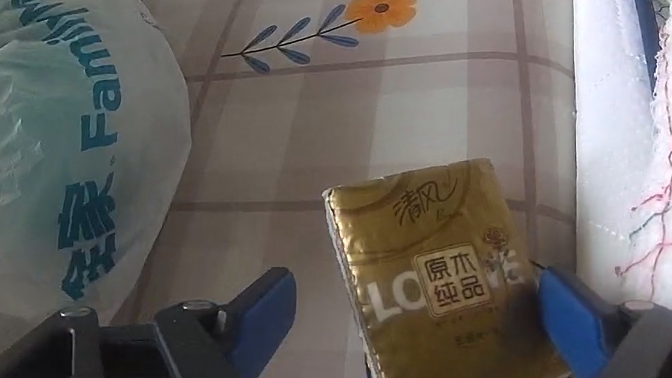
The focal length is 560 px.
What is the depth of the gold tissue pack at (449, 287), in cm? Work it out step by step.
Real size ≈ 4.3 cm
Opposite edges: (356, 315), (530, 264)
Apparent size = √((530 − 356)² + (315 − 264)²) = 181 px
Distance from the camera = focal length × real size / apparent size = 560 × 4.3 / 181 = 13.3 cm
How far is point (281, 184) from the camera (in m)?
0.231
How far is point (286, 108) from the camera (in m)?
0.256
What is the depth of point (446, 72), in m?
0.255
